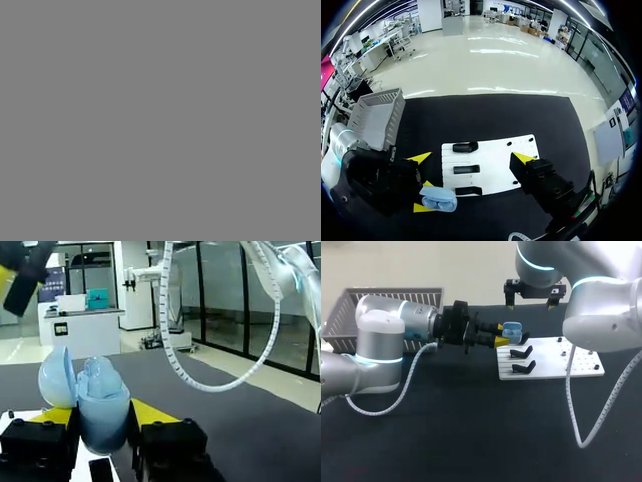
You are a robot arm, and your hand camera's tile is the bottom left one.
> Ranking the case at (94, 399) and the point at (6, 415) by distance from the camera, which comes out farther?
the point at (6, 415)
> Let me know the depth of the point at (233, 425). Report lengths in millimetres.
337 millimetres
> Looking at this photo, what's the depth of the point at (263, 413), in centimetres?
35.7 centimetres
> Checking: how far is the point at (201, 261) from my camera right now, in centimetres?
340.1 centimetres
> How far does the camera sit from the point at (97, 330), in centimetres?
248.4 centimetres
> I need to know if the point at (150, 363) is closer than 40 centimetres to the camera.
no
